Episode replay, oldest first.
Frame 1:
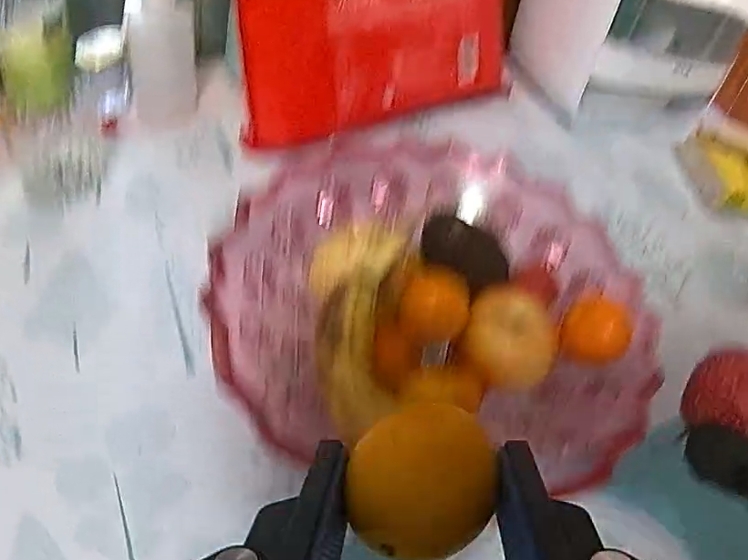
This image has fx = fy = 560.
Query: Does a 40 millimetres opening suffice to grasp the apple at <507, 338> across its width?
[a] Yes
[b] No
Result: [b]
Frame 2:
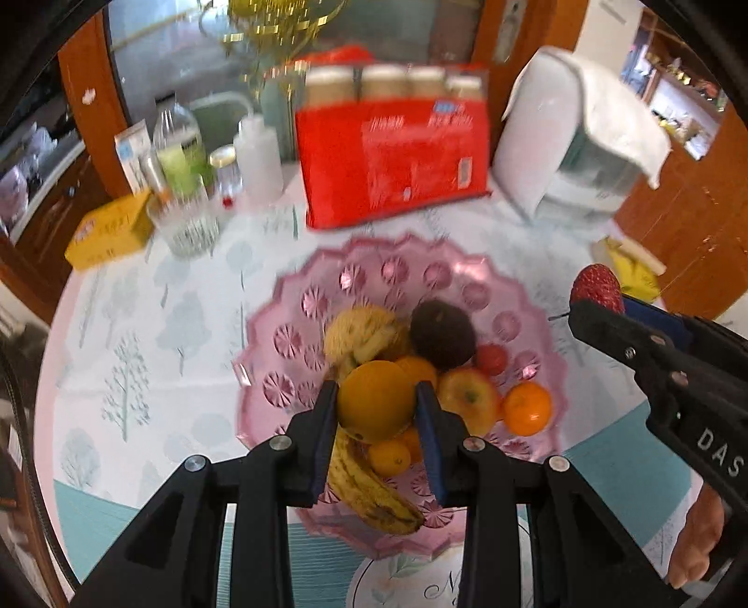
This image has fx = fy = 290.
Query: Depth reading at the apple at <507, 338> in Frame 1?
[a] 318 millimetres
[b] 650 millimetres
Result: [a]
